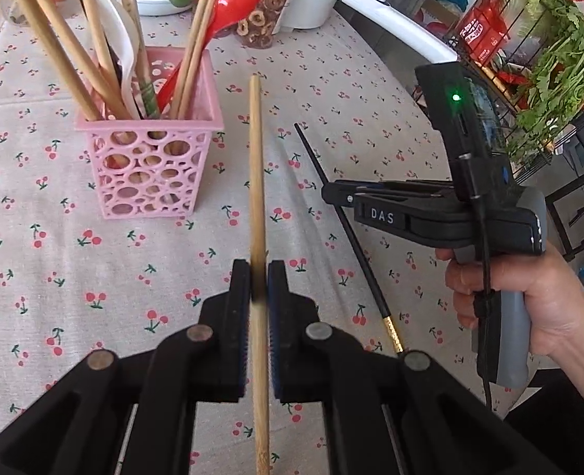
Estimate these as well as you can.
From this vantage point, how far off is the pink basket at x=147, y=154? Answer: The camera is 15.5 centimetres from the pink basket at x=147, y=154.
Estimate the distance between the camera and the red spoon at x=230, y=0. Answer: I'd estimate 14.7 centimetres.
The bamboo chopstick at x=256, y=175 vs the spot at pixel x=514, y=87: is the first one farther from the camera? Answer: no
